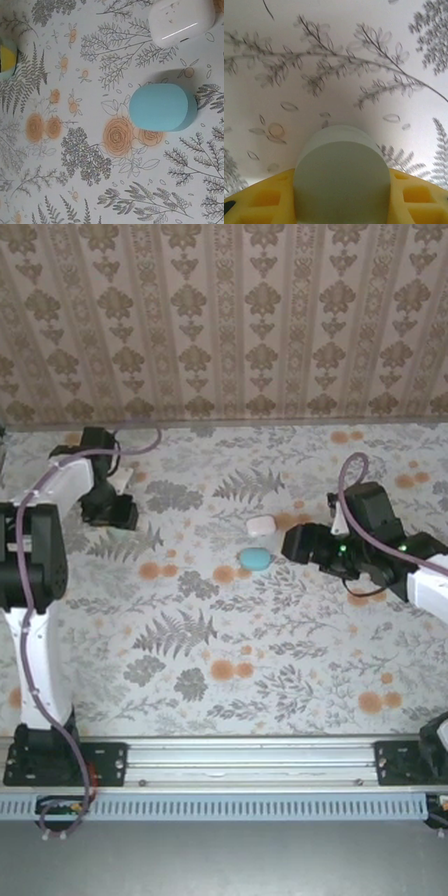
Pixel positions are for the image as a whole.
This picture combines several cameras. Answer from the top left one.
> Camera-to-teal case near (x=163, y=107) range?
A. 0.71 m B. 0.41 m C. 0.23 m
C
> longest dimension the teal case near (x=163, y=107)
A. 0.03 m B. 0.06 m
B
> will need to grip the teal case near (x=163, y=107), how wide is it
A. 0.04 m B. 0.02 m C. 0.01 m D. 0.03 m
A
